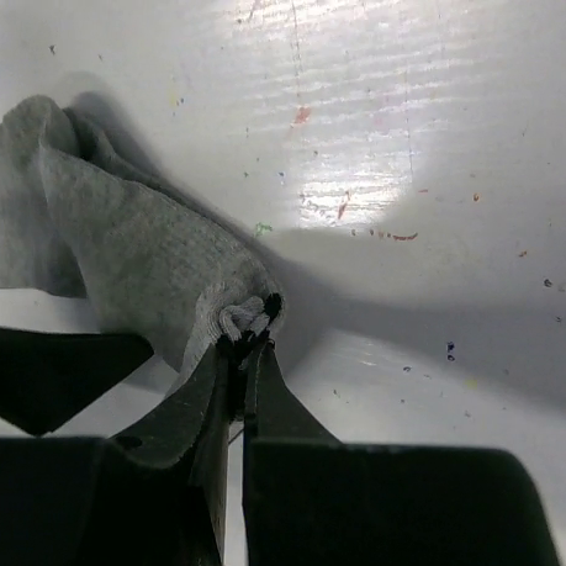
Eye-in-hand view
how far do I still have to push forward to be even with the grey fabric sock
Reply in plain English.
Roughly 0.077 metres.
Do we move right or left to line up with the grey fabric sock? Reply in plain English.
For the grey fabric sock, it's left.
